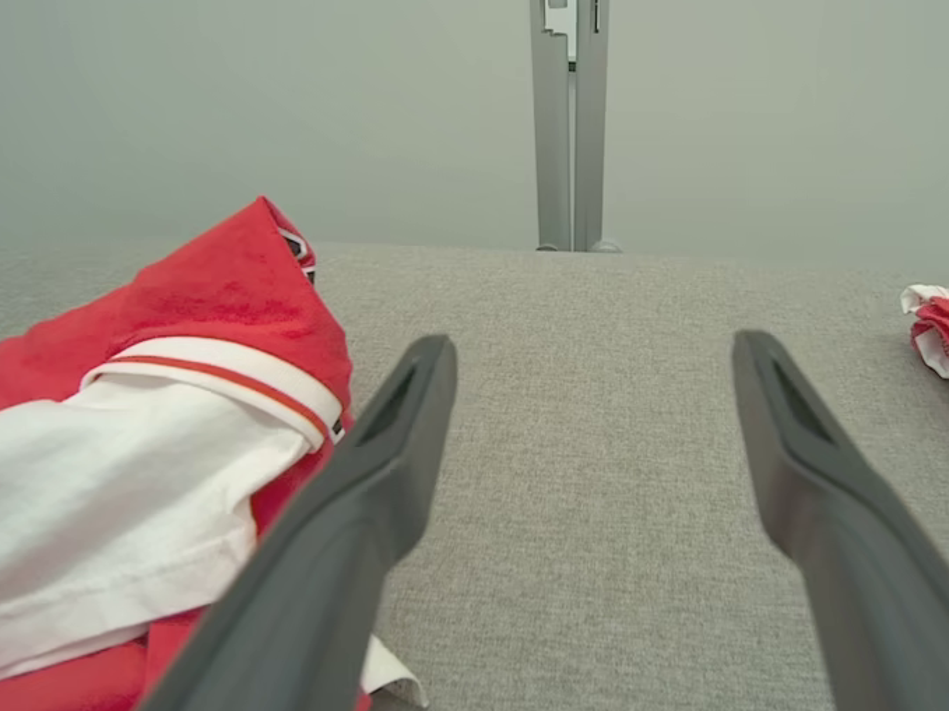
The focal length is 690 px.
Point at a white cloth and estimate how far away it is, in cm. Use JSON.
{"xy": [44, 527], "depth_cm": 19.6}
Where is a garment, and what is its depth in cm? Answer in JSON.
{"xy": [199, 359], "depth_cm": 22.5}
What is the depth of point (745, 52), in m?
0.675
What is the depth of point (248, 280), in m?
0.242
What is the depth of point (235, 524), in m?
0.208
